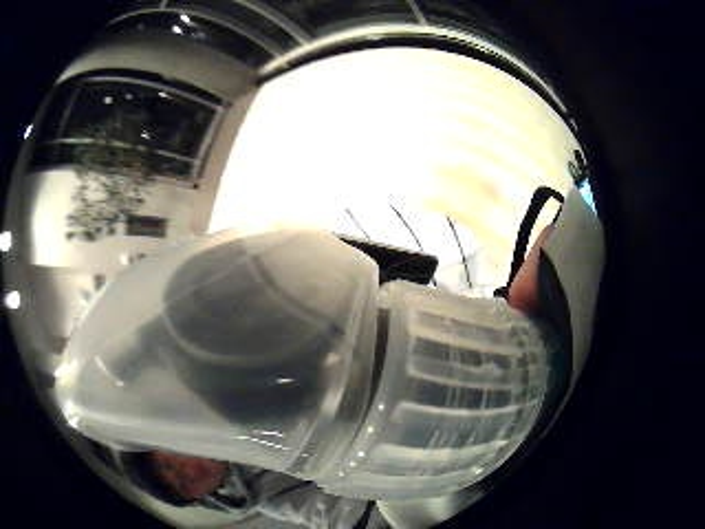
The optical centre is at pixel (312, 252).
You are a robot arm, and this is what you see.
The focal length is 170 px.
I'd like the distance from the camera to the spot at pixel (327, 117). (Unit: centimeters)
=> 35.0
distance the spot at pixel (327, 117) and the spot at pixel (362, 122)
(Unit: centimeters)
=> 10.6
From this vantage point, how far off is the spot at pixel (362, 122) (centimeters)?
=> 29.4
